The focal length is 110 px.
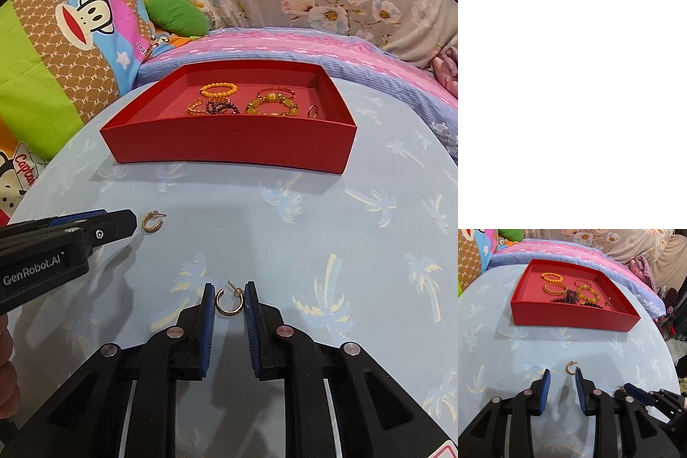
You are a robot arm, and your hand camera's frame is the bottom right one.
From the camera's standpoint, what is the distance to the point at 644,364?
0.197m

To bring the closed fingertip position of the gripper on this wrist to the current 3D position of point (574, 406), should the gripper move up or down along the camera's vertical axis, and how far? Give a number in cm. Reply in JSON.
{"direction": "down", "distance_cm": 4.5}

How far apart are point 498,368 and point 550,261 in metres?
0.324

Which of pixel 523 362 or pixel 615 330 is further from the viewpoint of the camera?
pixel 615 330

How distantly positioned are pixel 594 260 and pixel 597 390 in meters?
0.710

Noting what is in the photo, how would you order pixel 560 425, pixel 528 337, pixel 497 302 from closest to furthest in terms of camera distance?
pixel 560 425, pixel 528 337, pixel 497 302

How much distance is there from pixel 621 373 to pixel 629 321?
10.4 cm

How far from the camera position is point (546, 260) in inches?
9.97

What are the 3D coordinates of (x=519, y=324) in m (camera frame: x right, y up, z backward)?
(-0.085, 0.031, -0.159)

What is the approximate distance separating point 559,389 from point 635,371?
14.9 centimetres

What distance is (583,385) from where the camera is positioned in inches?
3.53

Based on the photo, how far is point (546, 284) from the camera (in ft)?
0.778

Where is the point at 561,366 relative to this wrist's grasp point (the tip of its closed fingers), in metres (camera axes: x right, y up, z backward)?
(-0.003, 0.003, -0.017)

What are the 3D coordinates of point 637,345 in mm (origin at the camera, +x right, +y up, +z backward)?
(153, -5, -222)

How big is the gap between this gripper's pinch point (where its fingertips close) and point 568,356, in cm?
3.3

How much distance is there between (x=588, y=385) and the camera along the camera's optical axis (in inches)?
3.61

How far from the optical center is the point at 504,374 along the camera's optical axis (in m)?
0.116

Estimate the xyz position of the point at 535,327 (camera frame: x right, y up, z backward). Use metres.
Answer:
(-0.060, 0.026, -0.169)

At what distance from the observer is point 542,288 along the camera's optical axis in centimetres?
23.4

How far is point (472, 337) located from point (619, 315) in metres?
0.260

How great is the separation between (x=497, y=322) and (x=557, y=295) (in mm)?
145

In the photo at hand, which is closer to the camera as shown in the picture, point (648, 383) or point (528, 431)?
point (528, 431)

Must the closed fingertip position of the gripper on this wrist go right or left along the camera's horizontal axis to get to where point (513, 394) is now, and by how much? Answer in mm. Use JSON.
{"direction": "left", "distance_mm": 58}

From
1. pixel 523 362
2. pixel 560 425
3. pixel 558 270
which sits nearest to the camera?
pixel 560 425

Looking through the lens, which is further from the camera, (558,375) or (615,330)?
(615,330)

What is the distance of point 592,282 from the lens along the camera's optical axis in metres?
0.334

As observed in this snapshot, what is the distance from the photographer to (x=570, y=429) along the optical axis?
4.06 inches
